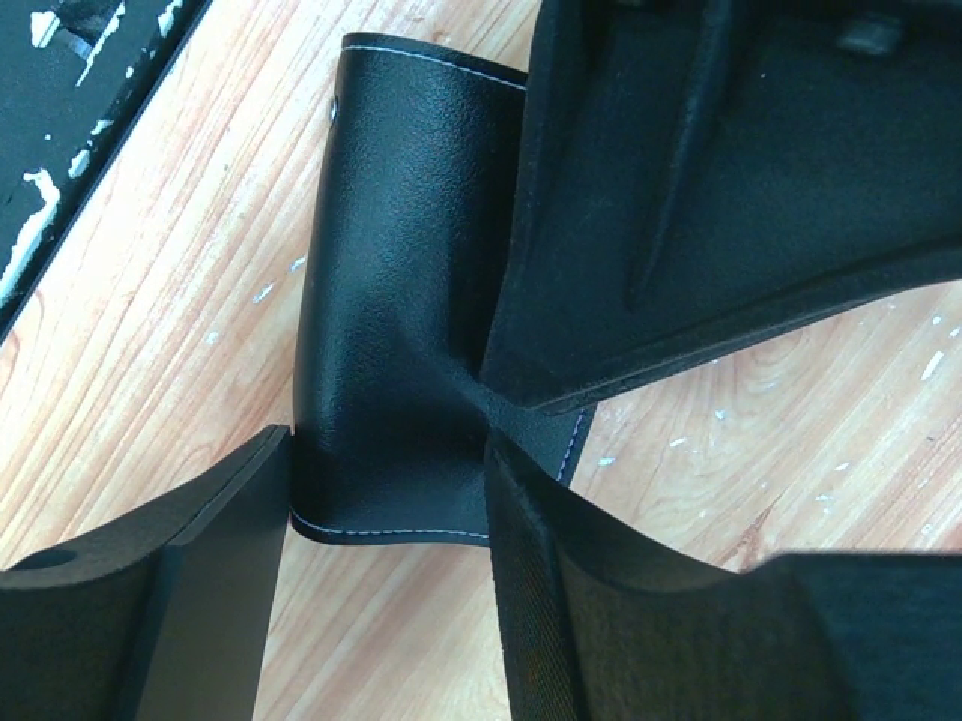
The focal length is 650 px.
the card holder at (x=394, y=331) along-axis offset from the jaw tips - 0.9 cm
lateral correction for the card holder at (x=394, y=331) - right by 0.3 cm
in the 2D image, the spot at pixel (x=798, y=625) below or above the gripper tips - below
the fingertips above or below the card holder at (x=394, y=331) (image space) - below
